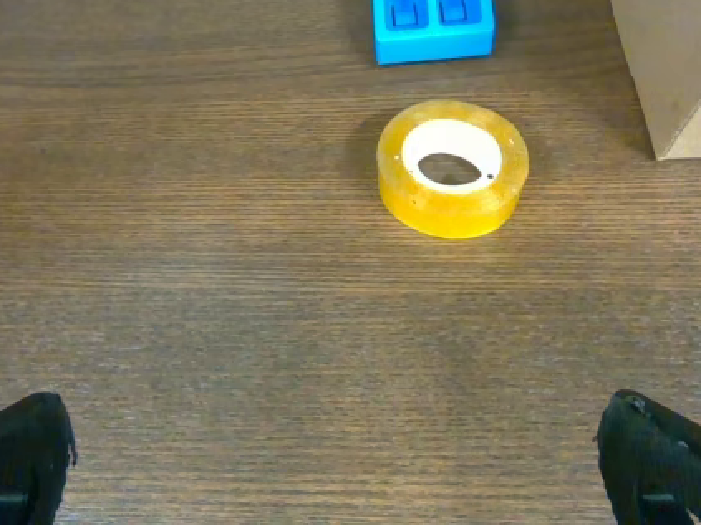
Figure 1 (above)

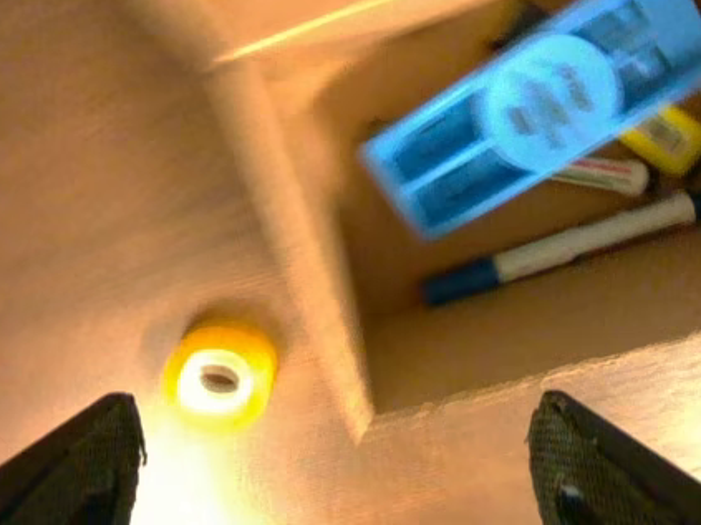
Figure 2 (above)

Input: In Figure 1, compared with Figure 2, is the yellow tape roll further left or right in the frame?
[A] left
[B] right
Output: B
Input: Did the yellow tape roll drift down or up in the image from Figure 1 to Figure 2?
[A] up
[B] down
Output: B
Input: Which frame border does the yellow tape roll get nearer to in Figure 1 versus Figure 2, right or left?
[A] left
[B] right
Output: B
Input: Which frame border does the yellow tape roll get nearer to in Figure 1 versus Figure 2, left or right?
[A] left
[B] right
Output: B
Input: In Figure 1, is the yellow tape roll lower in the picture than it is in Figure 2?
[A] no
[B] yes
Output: A
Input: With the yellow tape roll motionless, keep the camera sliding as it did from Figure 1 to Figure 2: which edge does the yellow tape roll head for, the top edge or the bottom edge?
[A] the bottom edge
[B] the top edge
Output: A
